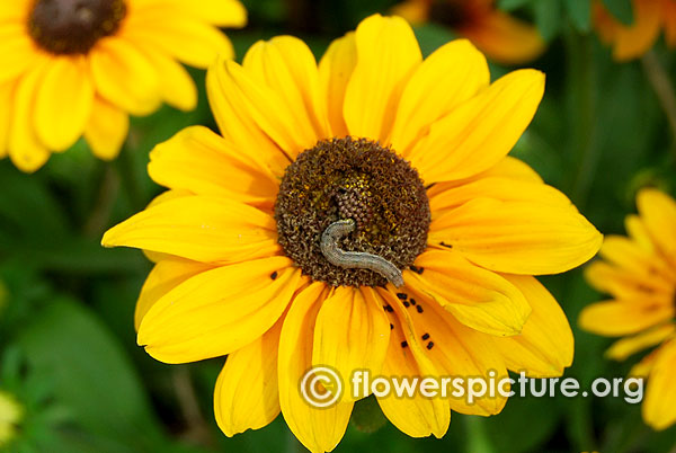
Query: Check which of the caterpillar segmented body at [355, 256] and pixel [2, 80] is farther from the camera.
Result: Pixel [2, 80].
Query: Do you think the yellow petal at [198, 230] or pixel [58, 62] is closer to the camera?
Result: The yellow petal at [198, 230].
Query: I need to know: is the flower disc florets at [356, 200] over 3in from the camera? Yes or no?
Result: Yes.
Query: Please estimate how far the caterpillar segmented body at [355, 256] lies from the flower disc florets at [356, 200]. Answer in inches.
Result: 0.3in.
